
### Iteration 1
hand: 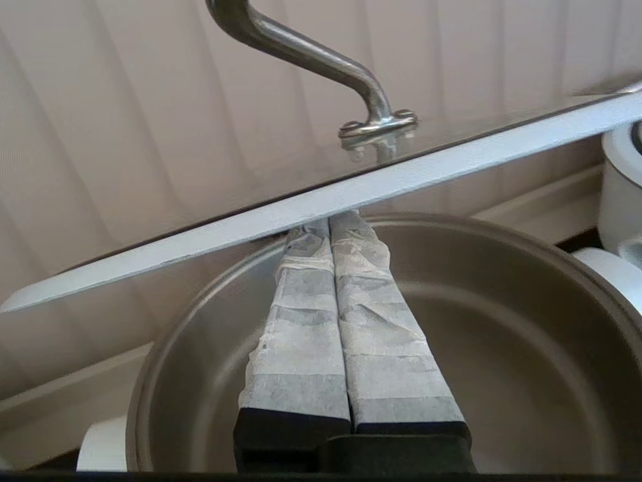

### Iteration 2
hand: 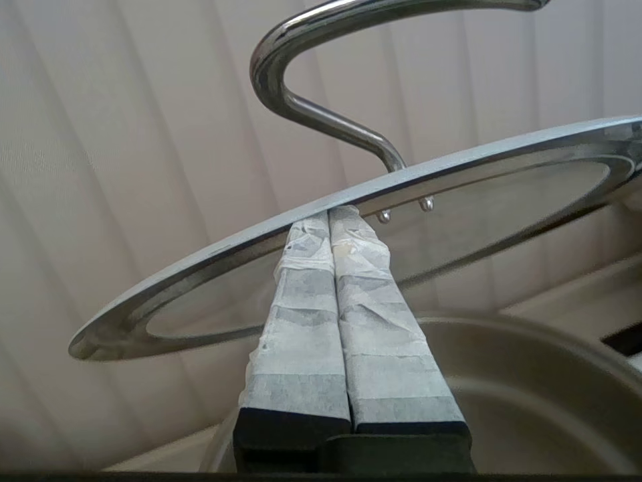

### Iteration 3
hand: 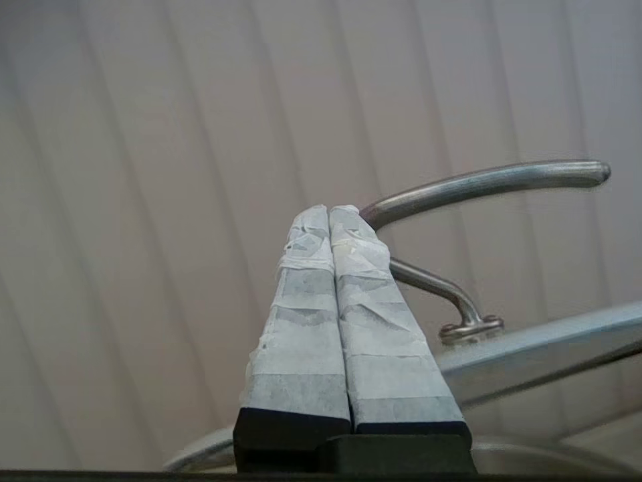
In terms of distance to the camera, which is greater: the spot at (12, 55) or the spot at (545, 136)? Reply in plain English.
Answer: The spot at (545, 136).
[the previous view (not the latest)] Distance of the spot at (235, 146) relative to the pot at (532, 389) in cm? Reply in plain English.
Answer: That's roughly 32.8 centimeters.
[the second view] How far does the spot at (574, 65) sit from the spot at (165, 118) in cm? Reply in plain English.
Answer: 40.0 centimeters
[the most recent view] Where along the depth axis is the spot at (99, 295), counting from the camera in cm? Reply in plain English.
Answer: About 39.1 centimeters from the camera.
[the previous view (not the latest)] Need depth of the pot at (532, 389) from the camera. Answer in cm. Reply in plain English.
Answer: 37.1 centimeters, roughly.
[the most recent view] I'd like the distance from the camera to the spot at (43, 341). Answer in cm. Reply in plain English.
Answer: Looks like 38.9 centimeters.
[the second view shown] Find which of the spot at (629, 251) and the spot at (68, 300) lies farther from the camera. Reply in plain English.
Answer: It would be the spot at (629, 251).
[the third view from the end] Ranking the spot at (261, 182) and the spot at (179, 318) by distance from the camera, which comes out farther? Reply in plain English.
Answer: Farther: the spot at (261, 182)
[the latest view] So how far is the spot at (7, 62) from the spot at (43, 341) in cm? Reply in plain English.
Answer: It's about 24.7 centimeters.
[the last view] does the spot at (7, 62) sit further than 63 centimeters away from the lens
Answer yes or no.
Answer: no
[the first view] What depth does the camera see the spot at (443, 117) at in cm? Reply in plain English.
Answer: 46.3 centimeters, roughly.
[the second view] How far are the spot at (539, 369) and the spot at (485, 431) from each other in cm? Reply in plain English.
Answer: ~7.2 centimeters
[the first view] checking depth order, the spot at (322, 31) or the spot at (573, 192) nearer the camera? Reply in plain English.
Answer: The spot at (322, 31), I think.
